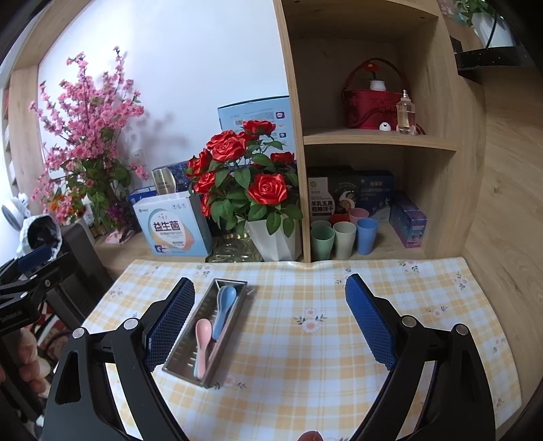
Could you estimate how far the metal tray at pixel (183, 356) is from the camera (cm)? Roughly 36.1 cm.
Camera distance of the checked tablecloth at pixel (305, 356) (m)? Roughly 0.347 m.
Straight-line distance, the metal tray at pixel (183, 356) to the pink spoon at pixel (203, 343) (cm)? Roughly 5.7 cm.
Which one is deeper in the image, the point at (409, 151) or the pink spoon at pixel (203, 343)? The point at (409, 151).
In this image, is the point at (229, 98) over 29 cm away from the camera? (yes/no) Yes.
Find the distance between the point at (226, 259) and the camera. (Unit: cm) Roughly 71.0 cm.
